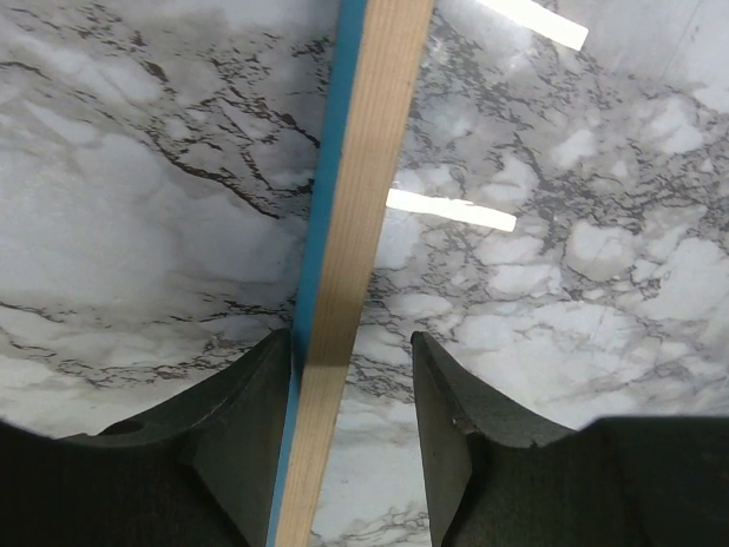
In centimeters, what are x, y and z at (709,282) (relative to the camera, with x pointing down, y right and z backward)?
(0.4, 16.0, -20.9)

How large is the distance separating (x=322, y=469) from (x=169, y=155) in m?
0.12

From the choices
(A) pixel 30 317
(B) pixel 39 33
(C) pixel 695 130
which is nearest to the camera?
(B) pixel 39 33

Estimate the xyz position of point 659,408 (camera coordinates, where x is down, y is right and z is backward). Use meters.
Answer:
(0.077, 0.168, -0.257)

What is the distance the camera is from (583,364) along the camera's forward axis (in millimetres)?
212

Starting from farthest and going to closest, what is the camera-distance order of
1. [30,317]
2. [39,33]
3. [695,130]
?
1. [695,130]
2. [30,317]
3. [39,33]

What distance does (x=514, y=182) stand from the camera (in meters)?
0.15

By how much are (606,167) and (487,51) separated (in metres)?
0.06

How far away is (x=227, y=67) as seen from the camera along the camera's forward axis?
0.11 meters

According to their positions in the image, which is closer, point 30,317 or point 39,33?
point 39,33

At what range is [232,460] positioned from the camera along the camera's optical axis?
0.286 feet

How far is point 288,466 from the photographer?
6.16 inches

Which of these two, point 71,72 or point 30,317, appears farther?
point 30,317

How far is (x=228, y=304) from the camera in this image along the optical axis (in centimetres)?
14.1

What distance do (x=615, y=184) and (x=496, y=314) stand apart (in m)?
0.06

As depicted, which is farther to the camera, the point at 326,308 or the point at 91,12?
the point at 326,308

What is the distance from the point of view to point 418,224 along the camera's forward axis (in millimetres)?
147

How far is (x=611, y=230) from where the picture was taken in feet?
0.57

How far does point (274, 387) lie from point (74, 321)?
0.06 metres

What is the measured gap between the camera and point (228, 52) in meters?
0.11

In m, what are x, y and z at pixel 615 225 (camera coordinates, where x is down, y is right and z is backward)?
(-0.018, 0.095, -0.173)

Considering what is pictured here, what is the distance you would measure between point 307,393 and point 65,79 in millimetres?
101

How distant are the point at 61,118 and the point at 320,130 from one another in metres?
0.06
